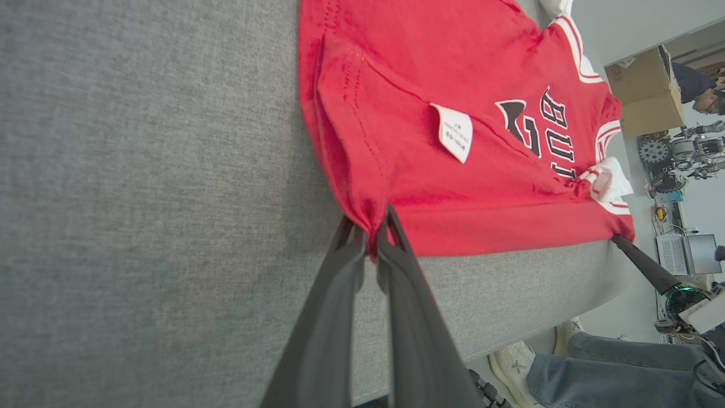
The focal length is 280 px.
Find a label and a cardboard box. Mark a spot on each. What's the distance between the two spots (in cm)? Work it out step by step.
Label: pixel (456, 126), depth ≈ 16.6 cm
Cardboard box: pixel (645, 89), depth ≈ 86.3 cm
Offset across the image ≈ 93.9 cm
Depth offset = 86.3 - 16.6 = 69.7 cm
Straight-line distance = √(offset across the image² + depth offset²) = √(93.9² + 69.7²) = 116.9 cm
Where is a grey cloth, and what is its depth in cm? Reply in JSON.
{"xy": [170, 211], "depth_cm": 9.0}
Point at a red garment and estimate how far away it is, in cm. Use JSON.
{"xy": [399, 54], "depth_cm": 14.9}
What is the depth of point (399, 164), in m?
0.14
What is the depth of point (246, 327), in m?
0.10
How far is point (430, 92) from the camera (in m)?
0.16
